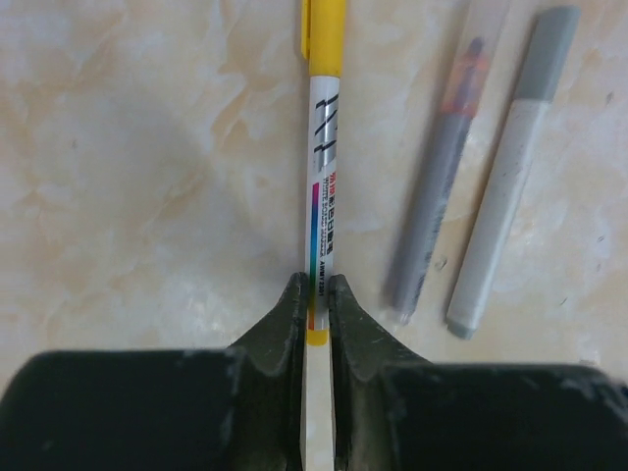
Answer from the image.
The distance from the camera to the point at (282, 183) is 14.5 centimeters.
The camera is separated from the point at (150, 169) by 14.3 centimeters.
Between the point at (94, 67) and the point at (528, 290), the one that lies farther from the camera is the point at (528, 290).
